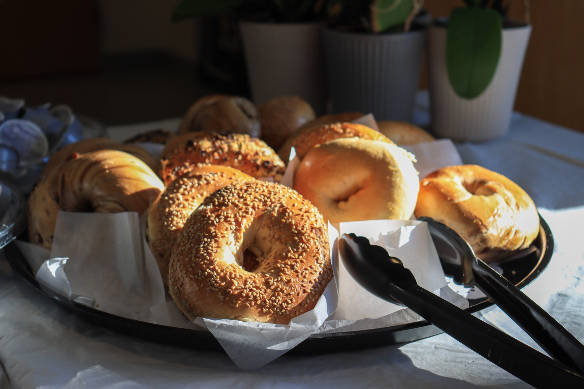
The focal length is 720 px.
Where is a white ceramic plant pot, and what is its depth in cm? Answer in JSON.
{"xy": [484, 105], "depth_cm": 88.8}
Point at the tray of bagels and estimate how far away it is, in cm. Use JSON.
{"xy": [263, 225], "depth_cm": 49.1}
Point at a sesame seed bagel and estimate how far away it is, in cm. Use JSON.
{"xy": [261, 236], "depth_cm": 49.4}
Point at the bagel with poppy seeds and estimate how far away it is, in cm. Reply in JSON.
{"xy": [222, 155], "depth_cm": 59.8}
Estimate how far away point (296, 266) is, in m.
0.465
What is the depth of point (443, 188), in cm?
55.1
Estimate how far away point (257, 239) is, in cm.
49.8
